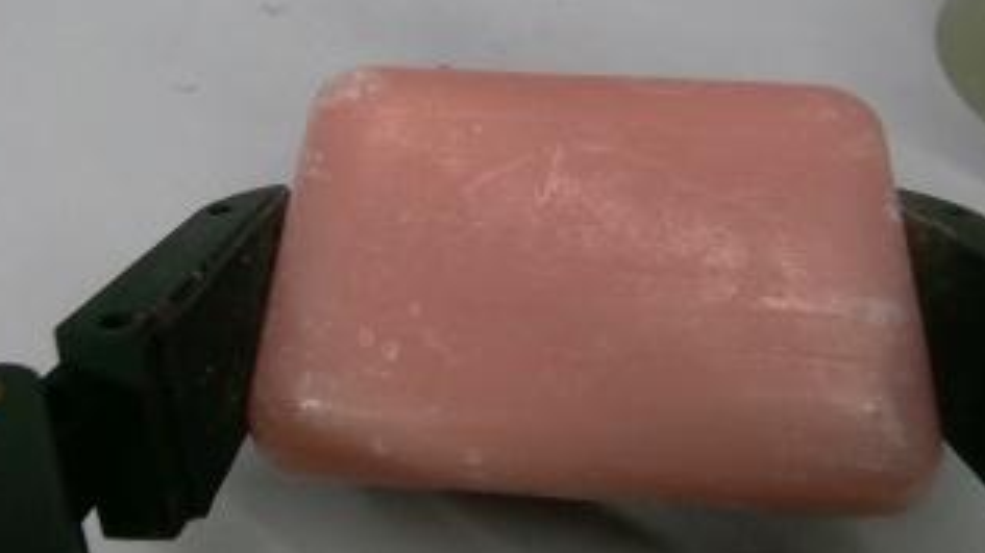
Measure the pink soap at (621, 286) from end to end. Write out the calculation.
True size ≈ 7.0 cm
Edges: (278, 265), (915, 305)
Apparent size = √((915 - 278)² + (305 - 265)²) = 638 px
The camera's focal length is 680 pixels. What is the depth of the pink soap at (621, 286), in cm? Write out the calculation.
Depth = focal length · true size / apparent size = 680 · 7.0 / 638 = 7.5 cm
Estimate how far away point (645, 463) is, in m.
0.066
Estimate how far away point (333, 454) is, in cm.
6.8
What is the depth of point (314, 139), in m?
0.083
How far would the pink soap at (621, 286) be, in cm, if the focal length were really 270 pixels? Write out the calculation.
Depth = focal length · true size / apparent size = 270 · 7.0 / 638 = 3.0 cm
